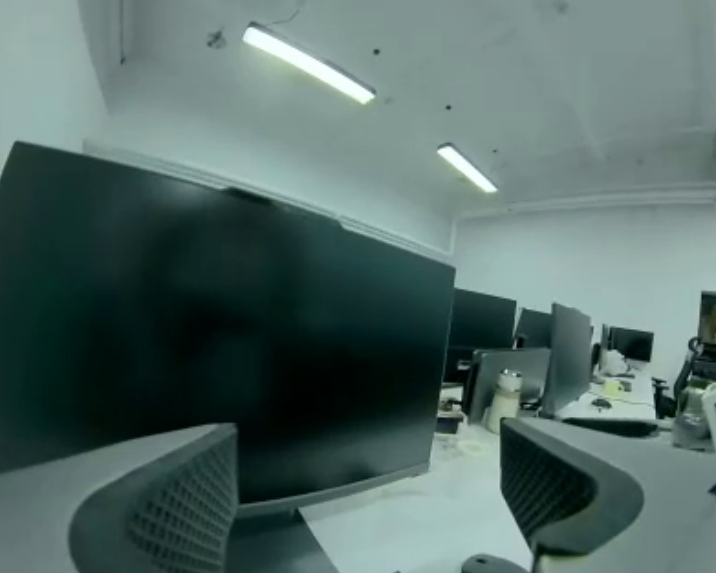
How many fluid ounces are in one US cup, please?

8 US fluid ounces

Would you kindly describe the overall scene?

This looks like an office with white walls and long ceiling lights. Several dark screens stand on white desks, along with a bottle and assorted small items. Two textured gripper fingers reach into the view from below.

Is it more than 0.1 metres from the camera to the monitor at (220,334)? (yes/no)

Yes

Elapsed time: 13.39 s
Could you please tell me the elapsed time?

13.39 s

Distance, the spot at pixel (299,458) to the spot at pixel (482,321)?

Roughly 0.973 metres

Is the spot at pixel (372,504) less than 0.76 metres from the camera? (yes/no)

Yes

dist the monitor at (220,334) to the spot at pixel (597,156)?

Roughly 4.494 metres

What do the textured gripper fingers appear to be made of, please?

They seem to be made of dark plastic or rubber.

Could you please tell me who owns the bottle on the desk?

The photo can't show that.

